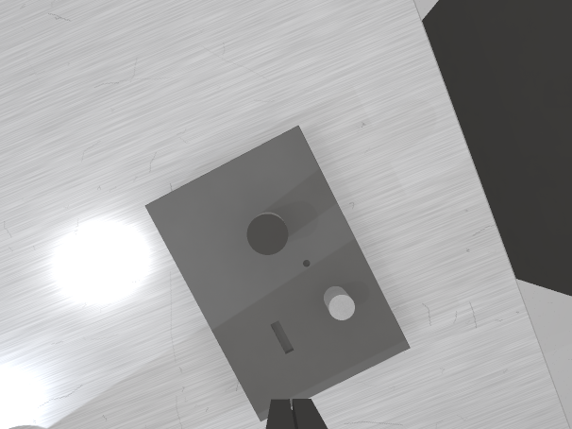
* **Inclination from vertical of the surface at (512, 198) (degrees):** 0
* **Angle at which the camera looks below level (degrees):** 87
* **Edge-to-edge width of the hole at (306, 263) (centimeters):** 0.5
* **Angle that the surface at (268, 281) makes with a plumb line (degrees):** 90
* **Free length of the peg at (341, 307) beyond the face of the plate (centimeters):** 2.6
